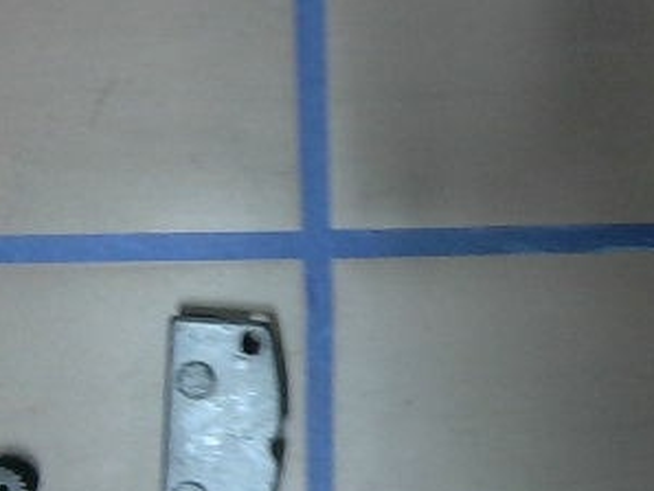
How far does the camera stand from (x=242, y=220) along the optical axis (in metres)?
0.35

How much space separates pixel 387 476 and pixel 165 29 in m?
0.17

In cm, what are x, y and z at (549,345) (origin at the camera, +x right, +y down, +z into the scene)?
(7.8, 3.5, 35.2)

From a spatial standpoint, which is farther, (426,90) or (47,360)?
(47,360)

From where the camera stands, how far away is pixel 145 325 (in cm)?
36.1

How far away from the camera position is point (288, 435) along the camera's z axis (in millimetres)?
364

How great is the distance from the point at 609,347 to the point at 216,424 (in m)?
0.14

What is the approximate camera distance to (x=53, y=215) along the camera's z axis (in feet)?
1.17

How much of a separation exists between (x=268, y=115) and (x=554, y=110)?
95mm

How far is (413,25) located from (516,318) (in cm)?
10.6

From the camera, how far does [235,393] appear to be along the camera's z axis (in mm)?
354

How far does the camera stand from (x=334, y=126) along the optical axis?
34.4 centimetres

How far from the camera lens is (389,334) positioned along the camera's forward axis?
1.167 feet

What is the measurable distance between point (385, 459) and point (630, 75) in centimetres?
15.8

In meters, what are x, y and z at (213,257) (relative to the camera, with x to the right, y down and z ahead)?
(-0.039, 0.004, 0.355)

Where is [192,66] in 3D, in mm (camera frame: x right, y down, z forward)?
(-44, -59, 344)

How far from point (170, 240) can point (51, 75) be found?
0.07 meters

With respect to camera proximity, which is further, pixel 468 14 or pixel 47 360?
pixel 47 360

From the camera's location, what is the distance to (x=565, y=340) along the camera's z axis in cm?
35.1

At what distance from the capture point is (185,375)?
0.35m
